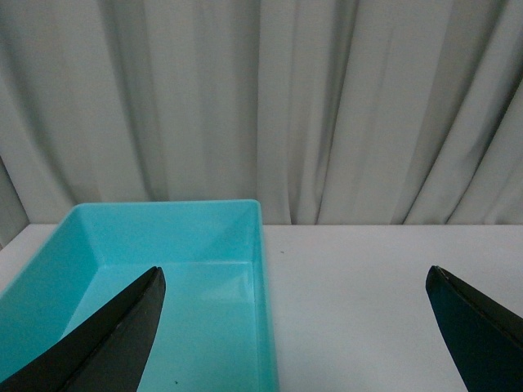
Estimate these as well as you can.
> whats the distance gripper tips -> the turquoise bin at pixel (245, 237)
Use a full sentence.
From the end effector fingertips to the turquoise bin at pixel (245, 237) it is 364 millimeters.
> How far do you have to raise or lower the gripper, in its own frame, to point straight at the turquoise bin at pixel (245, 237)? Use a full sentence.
For the arm to point straight at the turquoise bin at pixel (245, 237), its up/down shift in the gripper frame is 207 millimeters down.
